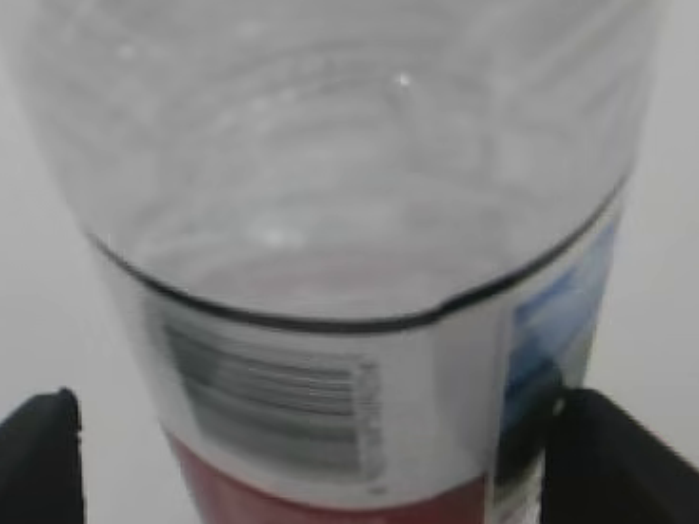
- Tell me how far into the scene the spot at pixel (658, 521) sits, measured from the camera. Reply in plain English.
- Looks like 9.0 centimeters.
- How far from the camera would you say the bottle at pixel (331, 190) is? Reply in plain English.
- I'd say 26.7 centimeters.
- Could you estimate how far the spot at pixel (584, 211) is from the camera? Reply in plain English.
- Roughly 25.7 centimeters from the viewpoint.
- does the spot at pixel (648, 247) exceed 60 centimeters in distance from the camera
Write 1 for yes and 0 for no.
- 0
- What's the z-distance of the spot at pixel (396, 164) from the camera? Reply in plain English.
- 27.3 centimeters, roughly.
